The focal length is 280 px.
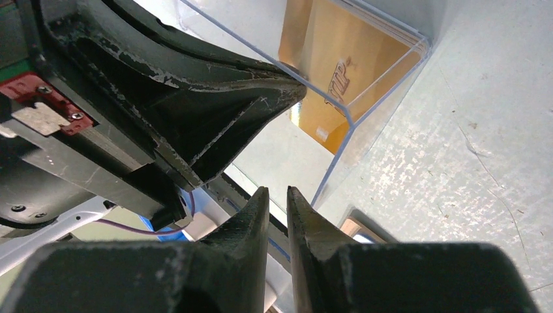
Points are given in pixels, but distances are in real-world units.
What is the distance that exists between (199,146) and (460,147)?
0.124 m

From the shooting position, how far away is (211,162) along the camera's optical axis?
5.89 inches

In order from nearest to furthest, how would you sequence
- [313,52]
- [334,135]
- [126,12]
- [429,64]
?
[126,12] → [429,64] → [313,52] → [334,135]

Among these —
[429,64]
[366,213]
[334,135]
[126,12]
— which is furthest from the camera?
[366,213]

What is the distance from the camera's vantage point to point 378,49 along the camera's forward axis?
0.401ft

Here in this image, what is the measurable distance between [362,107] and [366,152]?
0.153 feet

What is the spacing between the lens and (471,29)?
103 millimetres

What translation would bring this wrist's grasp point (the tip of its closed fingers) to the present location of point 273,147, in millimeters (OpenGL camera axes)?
(-4, 26, -112)

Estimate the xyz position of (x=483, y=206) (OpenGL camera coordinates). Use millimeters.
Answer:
(105, -25, -142)

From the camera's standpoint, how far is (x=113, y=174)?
9.1cm

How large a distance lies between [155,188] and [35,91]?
0.065 m

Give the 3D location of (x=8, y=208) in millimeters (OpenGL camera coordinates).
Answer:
(-91, -17, -94)

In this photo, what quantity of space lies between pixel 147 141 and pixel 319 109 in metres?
0.102

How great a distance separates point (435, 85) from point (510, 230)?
8.5 cm

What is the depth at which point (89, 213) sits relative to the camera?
386 mm

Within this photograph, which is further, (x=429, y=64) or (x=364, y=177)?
(x=364, y=177)

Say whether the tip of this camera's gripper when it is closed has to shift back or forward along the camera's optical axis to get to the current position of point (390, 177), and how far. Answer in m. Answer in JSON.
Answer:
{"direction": "forward", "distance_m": 0.028}

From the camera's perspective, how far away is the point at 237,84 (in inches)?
4.71

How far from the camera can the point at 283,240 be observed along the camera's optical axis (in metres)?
0.390

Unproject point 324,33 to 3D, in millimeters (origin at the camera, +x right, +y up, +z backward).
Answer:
(23, 62, -139)

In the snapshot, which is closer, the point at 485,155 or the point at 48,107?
the point at 48,107

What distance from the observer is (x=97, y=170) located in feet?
0.282

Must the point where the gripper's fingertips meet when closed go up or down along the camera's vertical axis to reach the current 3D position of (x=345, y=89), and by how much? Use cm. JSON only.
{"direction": "up", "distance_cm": 5.2}

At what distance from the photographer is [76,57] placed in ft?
0.224

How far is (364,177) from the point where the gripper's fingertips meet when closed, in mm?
76

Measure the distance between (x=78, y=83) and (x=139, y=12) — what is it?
0.052 m

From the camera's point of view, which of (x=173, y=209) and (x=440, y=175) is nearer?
(x=173, y=209)
